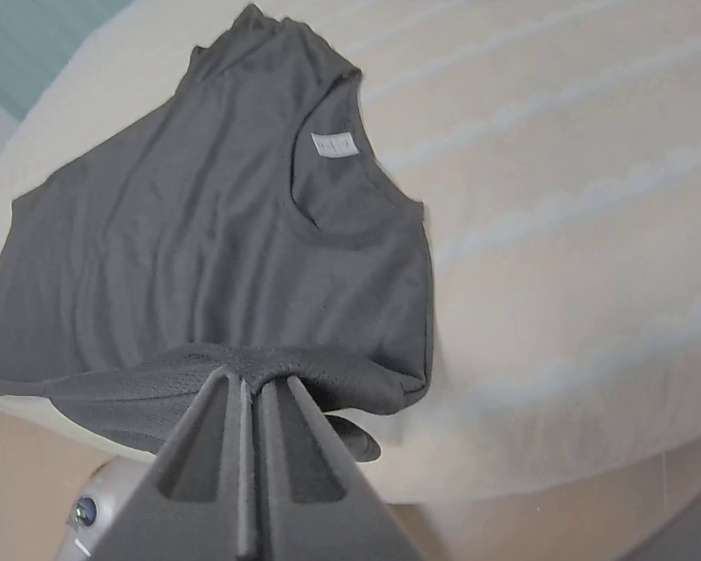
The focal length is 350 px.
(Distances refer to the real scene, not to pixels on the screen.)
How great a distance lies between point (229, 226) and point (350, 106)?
14.0cm

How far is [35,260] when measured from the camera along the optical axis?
1.123 ft

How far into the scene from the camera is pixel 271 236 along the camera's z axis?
0.804 feet

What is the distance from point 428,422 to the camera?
0.180 metres

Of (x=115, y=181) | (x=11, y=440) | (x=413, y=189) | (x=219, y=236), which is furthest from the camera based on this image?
(x=11, y=440)

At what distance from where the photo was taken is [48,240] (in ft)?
1.150

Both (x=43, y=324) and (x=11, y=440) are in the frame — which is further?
(x=11, y=440)

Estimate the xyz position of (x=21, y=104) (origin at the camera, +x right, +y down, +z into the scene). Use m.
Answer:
(-2.254, -1.127, 1.514)

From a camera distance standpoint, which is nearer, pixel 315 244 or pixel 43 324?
pixel 315 244

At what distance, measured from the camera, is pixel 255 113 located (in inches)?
12.12

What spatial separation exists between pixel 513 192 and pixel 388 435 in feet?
0.477

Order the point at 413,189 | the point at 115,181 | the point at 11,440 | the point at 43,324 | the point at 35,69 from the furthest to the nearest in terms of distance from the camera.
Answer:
the point at 35,69
the point at 11,440
the point at 115,181
the point at 43,324
the point at 413,189

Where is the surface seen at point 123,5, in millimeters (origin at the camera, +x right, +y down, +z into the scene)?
(-1073, -1349, 1138)

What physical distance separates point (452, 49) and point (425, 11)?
73 mm

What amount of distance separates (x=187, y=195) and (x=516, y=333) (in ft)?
0.902

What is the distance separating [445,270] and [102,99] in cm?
69.4

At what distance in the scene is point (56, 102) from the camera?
67.4 cm

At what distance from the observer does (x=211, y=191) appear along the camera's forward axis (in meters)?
0.284

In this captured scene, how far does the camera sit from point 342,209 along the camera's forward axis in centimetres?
23.3

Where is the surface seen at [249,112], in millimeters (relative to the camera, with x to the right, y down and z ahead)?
(-95, -164, 311)

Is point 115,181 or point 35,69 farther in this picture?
point 35,69

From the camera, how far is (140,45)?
571 millimetres

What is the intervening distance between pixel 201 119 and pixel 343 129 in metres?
0.185
